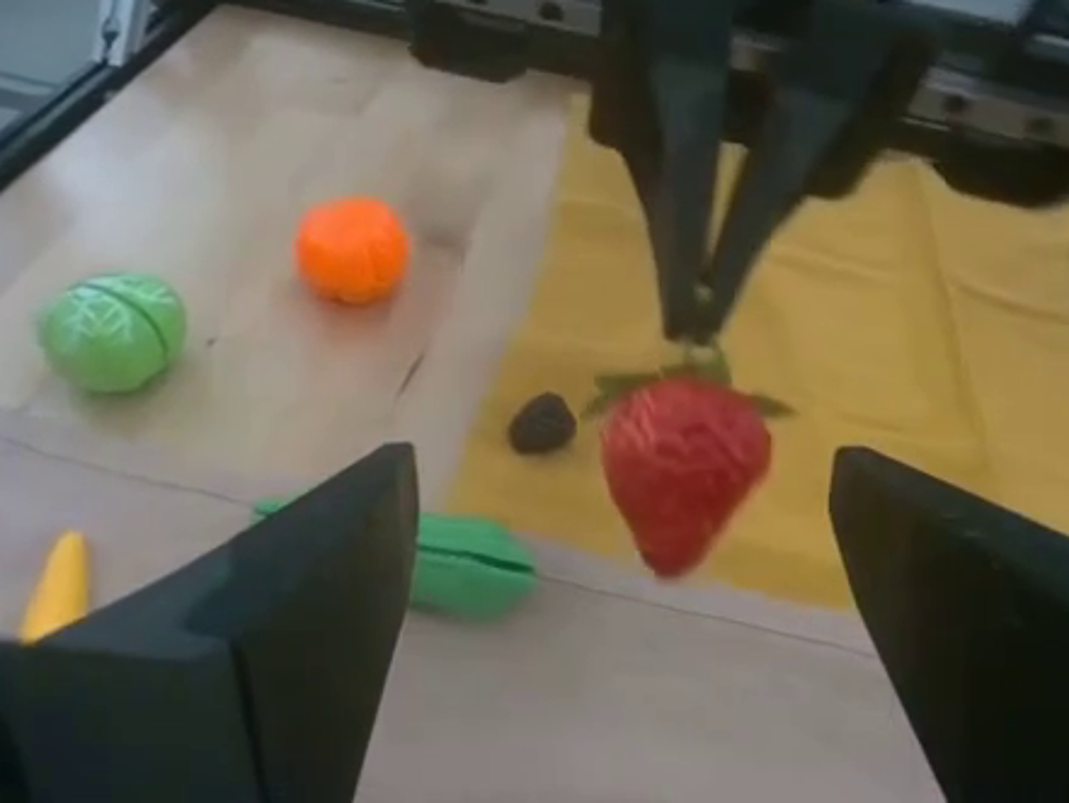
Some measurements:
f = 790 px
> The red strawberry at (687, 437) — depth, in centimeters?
13.8 centimeters, roughly.
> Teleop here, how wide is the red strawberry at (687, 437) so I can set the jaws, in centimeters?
About 3.0 centimeters across.
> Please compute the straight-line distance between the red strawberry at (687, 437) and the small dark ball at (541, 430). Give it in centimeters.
They're about 18.3 centimeters apart.
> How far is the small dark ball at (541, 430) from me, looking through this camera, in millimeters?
It's roughly 319 millimeters from the lens.
